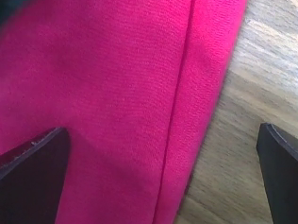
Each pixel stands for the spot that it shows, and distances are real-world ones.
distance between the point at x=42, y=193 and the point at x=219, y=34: 0.085 m
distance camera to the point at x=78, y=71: 0.153 m
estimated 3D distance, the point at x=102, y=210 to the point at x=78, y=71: 0.058 m
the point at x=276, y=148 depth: 0.123 m
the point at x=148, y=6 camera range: 0.143 m
